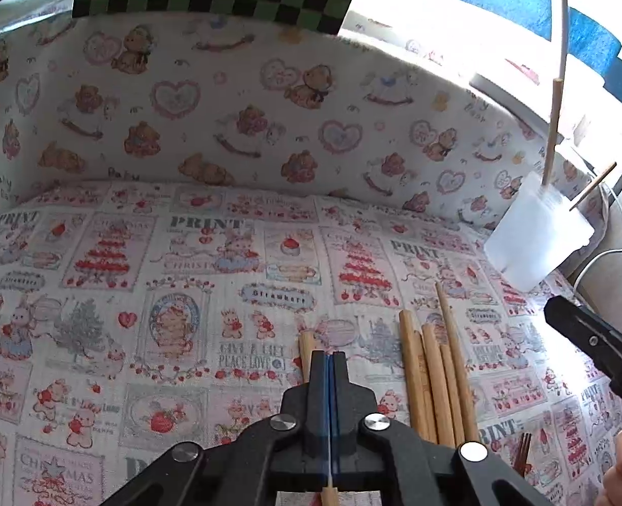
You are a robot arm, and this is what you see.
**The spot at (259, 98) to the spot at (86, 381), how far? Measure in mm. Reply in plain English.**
Between the spot at (259, 98) and the spot at (86, 381), the distance is 207 millimeters.

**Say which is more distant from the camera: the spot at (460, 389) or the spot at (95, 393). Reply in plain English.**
Of the spot at (460, 389) and the spot at (95, 393), the one with the larger depth is the spot at (460, 389).

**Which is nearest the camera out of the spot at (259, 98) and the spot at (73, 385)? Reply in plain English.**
Comparing how far the spot at (259, 98) and the spot at (73, 385) are from the camera, the nearer is the spot at (73, 385).

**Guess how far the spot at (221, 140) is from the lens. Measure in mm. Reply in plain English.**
From the viewpoint of this photo, the spot at (221, 140) is 224 millimeters away.

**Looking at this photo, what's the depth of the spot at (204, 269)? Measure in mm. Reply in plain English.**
Seen from the camera, the spot at (204, 269) lies at a depth of 183 millimeters.

